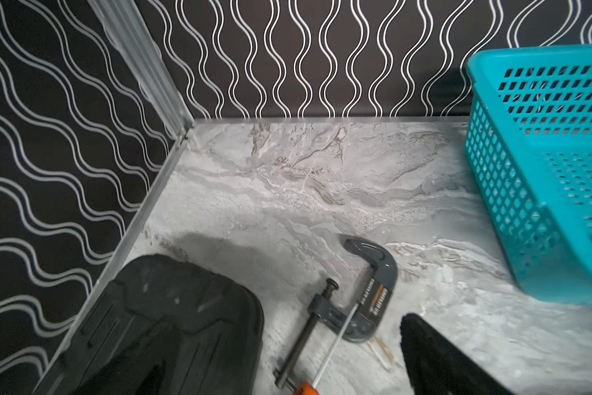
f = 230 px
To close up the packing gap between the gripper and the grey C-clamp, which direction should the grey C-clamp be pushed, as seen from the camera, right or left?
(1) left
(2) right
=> 1
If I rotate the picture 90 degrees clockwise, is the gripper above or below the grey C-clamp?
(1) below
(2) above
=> 2
